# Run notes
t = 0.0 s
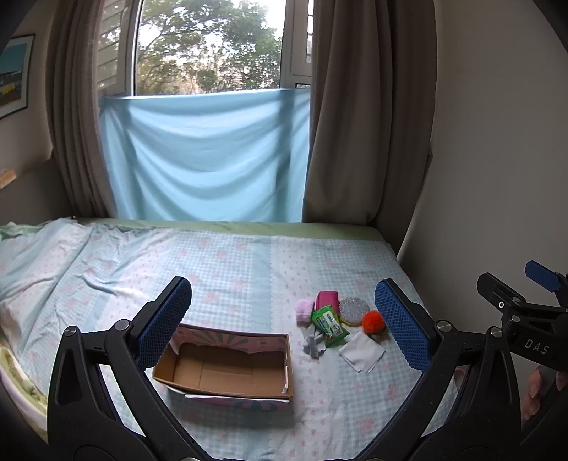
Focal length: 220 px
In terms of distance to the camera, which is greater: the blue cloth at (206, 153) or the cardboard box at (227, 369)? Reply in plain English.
Of the blue cloth at (206, 153) and the cardboard box at (227, 369), the one sitting further away is the blue cloth.
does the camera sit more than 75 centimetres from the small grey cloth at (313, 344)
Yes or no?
No
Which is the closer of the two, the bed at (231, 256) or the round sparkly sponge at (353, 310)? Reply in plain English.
In the depth comparison of the bed at (231, 256) and the round sparkly sponge at (353, 310), the closer one is the round sparkly sponge.
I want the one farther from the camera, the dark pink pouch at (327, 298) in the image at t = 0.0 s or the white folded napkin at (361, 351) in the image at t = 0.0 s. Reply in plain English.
Depth comparison of the dark pink pouch at (327, 298) in the image at t = 0.0 s and the white folded napkin at (361, 351) in the image at t = 0.0 s: the farther is the dark pink pouch.
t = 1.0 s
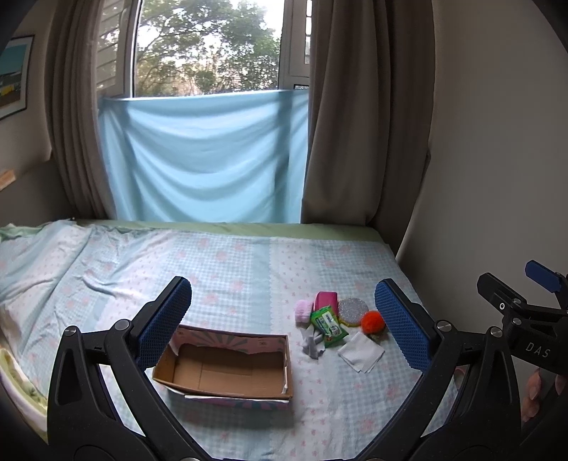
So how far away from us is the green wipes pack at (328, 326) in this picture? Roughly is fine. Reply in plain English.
In this image, the depth of the green wipes pack at (328, 326) is roughly 56 centimetres.
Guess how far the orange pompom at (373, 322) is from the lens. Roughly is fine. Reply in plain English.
The orange pompom at (373, 322) has a depth from the camera of 56 centimetres.
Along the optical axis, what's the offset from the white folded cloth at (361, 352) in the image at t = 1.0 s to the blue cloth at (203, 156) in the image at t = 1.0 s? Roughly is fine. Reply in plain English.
Taking the white folded cloth at (361, 352) in the image at t = 1.0 s as the reference, the blue cloth at (203, 156) in the image at t = 1.0 s is farther away by 58 centimetres.
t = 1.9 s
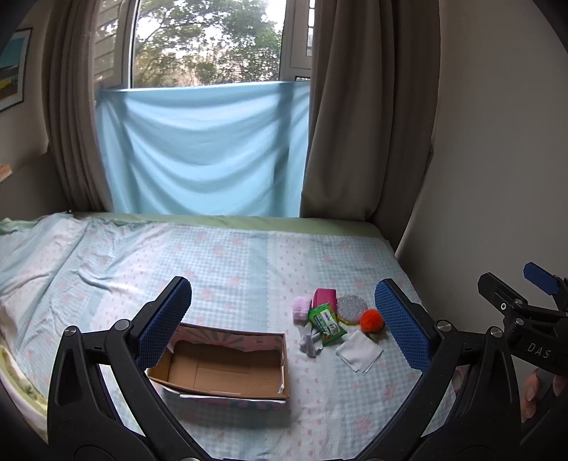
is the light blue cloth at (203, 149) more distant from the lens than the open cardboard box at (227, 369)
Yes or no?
Yes
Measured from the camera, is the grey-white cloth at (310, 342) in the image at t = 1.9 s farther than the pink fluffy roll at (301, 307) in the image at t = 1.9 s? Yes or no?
No
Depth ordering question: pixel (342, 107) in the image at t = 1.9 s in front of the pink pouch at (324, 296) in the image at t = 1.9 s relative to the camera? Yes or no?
No
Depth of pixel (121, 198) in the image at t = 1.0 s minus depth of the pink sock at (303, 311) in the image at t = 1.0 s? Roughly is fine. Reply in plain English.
The front-to-back separation from the pink sock at (303, 311) in the image at t = 1.0 s back to pixel (121, 198) in the image at t = 1.0 s is 55 centimetres.
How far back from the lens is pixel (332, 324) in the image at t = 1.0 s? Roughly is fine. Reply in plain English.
The camera's distance to pixel (332, 324) in the image at t = 1.0 s comes out to 56 centimetres.
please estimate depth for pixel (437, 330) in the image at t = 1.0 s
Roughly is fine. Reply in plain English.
In camera coordinates, pixel (437, 330) in the image at t = 1.0 s has a depth of 6 centimetres.
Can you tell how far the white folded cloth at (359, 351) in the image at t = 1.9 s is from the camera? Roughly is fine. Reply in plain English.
The distance between the lens and the white folded cloth at (359, 351) in the image at t = 1.9 s is 51 centimetres.
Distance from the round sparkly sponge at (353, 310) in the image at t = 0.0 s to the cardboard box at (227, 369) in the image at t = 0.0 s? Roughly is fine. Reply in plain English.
distance from the cardboard box at (227, 369) in the image at t = 0.0 s to the round sparkly sponge at (353, 310) in the image at t = 0.0 s is roughly 42 centimetres
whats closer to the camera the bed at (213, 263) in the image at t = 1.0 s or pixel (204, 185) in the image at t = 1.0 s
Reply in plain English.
Between the bed at (213, 263) in the image at t = 1.0 s and pixel (204, 185) in the image at t = 1.0 s, the lens is nearest to the bed at (213, 263) in the image at t = 1.0 s.
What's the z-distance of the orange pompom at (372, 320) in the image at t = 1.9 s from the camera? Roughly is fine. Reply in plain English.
In camera coordinates, the orange pompom at (372, 320) in the image at t = 1.9 s has a depth of 55 centimetres.
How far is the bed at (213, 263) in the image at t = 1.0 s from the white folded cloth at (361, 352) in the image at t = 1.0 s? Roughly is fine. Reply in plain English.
The direct distance between the bed at (213, 263) in the image at t = 1.0 s and the white folded cloth at (361, 352) in the image at t = 1.0 s works out to 62 centimetres.
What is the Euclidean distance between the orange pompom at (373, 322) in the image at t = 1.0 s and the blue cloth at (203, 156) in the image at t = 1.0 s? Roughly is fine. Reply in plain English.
The actual distance between the orange pompom at (373, 322) in the image at t = 1.0 s and the blue cloth at (203, 156) in the image at t = 1.0 s is close to 109 centimetres.
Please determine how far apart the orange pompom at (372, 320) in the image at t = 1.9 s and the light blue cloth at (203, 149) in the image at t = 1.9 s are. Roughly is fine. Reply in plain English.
The estimated distance from the light blue cloth at (203, 149) in the image at t = 1.9 s to the orange pompom at (372, 320) in the image at t = 1.9 s is 109 centimetres.
